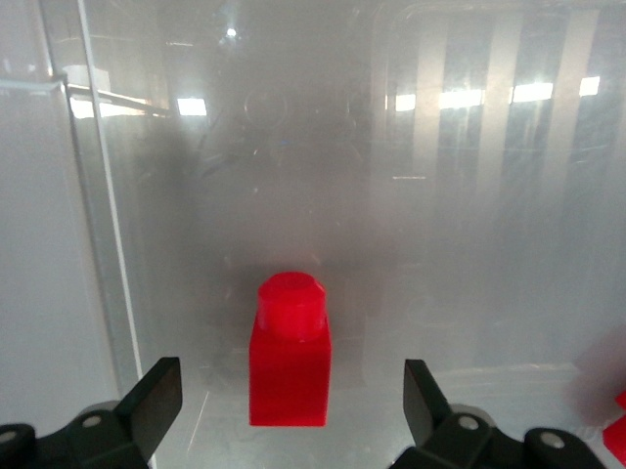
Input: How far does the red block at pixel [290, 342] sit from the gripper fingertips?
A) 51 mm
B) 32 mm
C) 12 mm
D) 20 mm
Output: B) 32 mm
